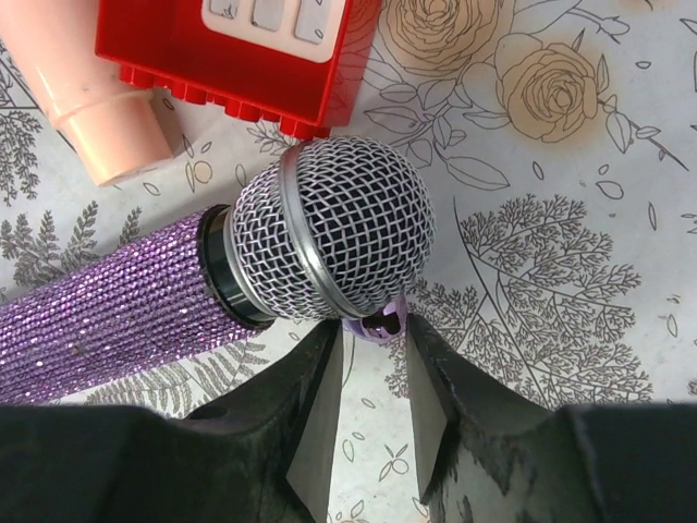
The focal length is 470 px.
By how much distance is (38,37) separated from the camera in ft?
0.435

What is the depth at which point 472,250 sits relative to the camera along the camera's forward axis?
0.497 ft

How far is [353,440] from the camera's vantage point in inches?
7.18

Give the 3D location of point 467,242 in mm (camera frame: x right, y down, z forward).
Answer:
(39, -6, 151)

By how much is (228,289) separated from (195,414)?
0.180ft

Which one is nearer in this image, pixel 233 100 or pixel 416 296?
pixel 233 100

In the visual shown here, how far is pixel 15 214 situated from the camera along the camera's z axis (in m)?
0.188

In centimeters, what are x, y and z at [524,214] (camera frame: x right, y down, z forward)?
(5.5, -1.5, 14.5)

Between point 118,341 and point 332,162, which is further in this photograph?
point 118,341

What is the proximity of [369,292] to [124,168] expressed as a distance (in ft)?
0.277

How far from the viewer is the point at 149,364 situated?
15.2cm

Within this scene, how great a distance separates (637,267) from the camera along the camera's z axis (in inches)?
5.55

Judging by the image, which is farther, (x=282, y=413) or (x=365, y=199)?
(x=365, y=199)

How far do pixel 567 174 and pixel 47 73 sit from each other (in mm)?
152

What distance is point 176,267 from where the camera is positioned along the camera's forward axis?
0.130 metres

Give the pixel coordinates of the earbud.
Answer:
(380,321)

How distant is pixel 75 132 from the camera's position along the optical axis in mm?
141

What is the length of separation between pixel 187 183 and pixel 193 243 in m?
0.048
